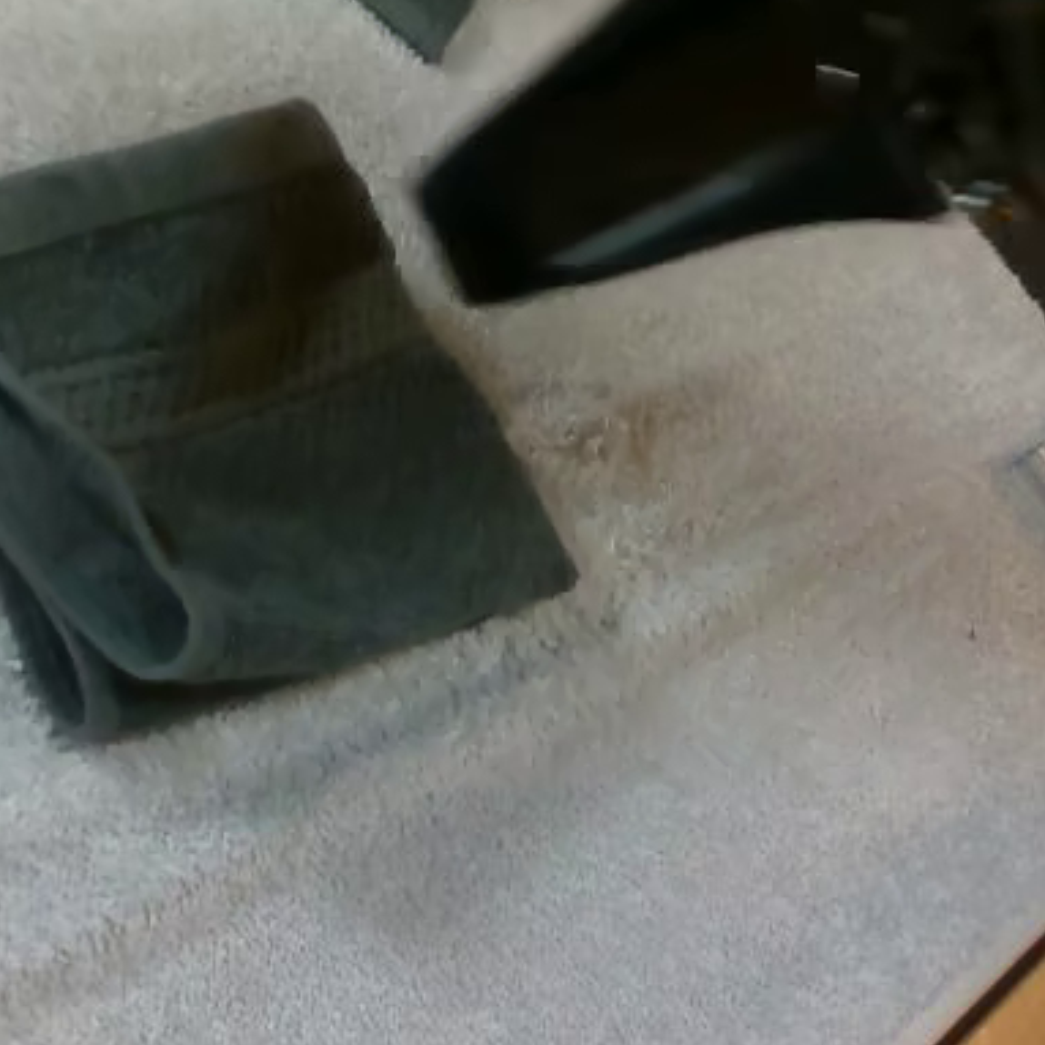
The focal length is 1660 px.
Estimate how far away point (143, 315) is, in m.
0.422
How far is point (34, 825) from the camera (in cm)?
36.3
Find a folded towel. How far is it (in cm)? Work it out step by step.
Pixel: (230, 437)
Edges: (63, 163), (331, 672)
Span in the image = √((331 - 63)² + (672 - 163)²) = 575 px
True span ≈ 14.5 cm
Distance = focal length × true span / span in the image = 1660 × 14.5 / 575 = 41.9 cm
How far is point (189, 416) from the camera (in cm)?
41.7
